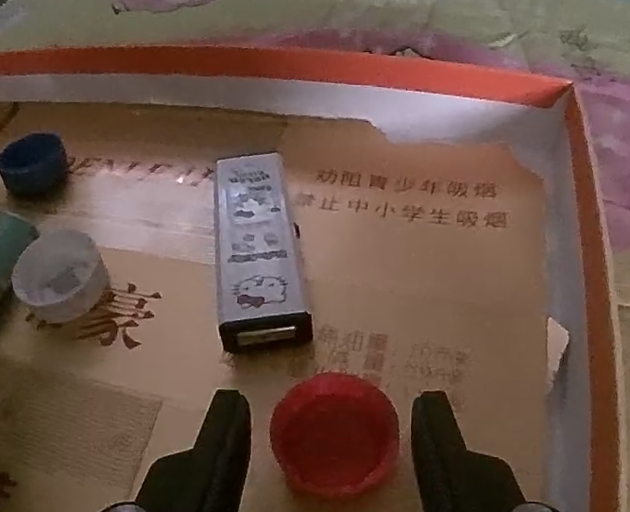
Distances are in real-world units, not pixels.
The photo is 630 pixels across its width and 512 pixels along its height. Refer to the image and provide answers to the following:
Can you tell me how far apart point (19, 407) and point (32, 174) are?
0.096 meters

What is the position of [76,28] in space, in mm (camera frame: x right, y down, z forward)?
(-155, -146, 334)

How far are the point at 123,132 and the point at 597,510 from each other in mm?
225

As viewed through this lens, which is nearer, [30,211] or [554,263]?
[554,263]

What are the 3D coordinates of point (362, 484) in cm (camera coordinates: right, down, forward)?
(1.1, 5.2, 12.6)

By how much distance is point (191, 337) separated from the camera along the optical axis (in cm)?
16.6

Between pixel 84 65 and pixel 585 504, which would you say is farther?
pixel 84 65

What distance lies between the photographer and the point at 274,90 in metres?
0.230

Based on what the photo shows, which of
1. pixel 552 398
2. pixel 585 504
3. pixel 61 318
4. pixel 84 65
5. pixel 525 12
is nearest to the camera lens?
pixel 585 504

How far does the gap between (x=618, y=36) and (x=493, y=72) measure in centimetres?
16.3

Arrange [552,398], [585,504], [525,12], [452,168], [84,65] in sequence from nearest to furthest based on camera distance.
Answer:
1. [585,504]
2. [552,398]
3. [452,168]
4. [84,65]
5. [525,12]

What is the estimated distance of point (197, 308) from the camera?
17.3 centimetres

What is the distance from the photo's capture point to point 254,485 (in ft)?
0.449

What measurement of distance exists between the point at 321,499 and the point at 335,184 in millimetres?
112

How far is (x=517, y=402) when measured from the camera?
0.146 meters

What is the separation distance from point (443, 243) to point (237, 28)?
0.193m

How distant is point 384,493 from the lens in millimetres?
134

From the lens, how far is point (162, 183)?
21.5 cm

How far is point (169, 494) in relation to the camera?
82mm

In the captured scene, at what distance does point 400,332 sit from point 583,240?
61 millimetres

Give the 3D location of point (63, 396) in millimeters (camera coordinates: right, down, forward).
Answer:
(-73, 41, 155)

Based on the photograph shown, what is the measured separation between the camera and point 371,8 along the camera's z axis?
0.315 m

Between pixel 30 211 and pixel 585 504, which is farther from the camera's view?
pixel 30 211
